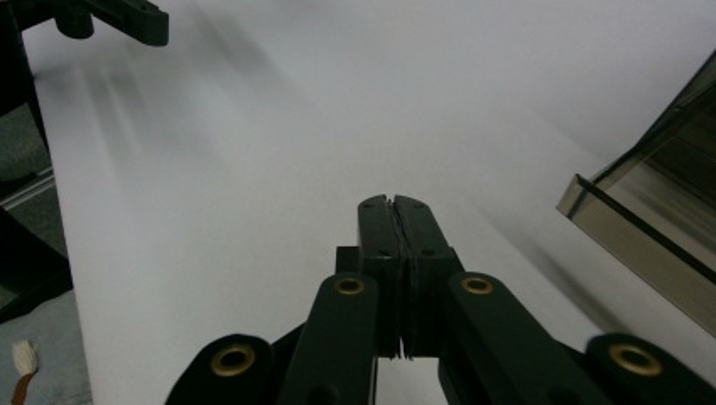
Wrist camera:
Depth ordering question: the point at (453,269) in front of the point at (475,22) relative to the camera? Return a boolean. True
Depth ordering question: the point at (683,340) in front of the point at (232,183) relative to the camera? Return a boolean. True
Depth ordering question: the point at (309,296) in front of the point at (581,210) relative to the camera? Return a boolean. False
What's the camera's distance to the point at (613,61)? About 24 centimetres
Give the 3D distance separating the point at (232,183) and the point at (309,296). About 10 centimetres
